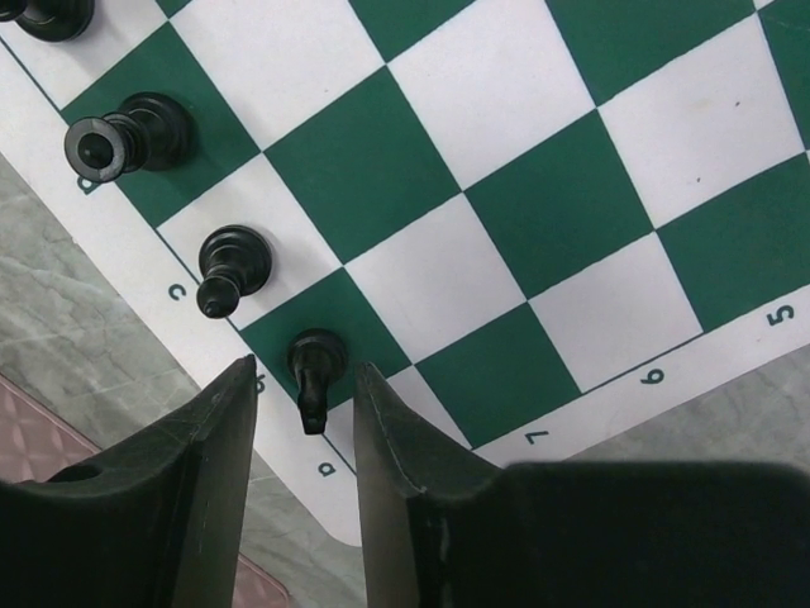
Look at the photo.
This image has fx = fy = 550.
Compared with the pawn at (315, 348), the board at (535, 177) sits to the right in the photo.
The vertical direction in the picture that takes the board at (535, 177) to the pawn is down.
